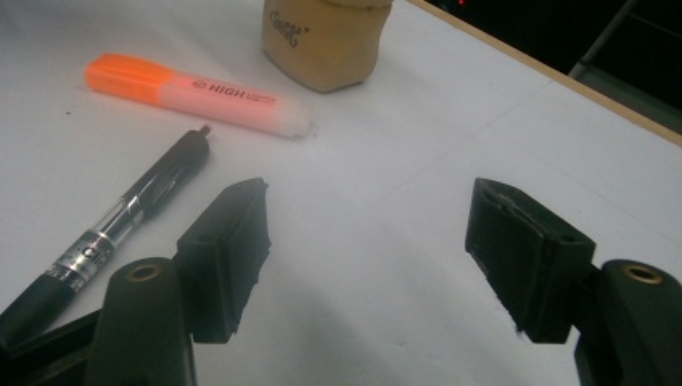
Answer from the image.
How far does the camera sit from pixel (x=515, y=28) in metres? A rough figure will do.
=> 1.49
How far off is pixel (x=295, y=314) from whoever took this picture in metres? A rough figure will do.
=> 0.13
Which is nearer to the camera, would you say: pixel (x=446, y=37) or pixel (x=211, y=86)?
=> pixel (x=211, y=86)
If I'm looking through this camera, how far away is pixel (x=262, y=277) in metres? A rough figure will do.
=> 0.14
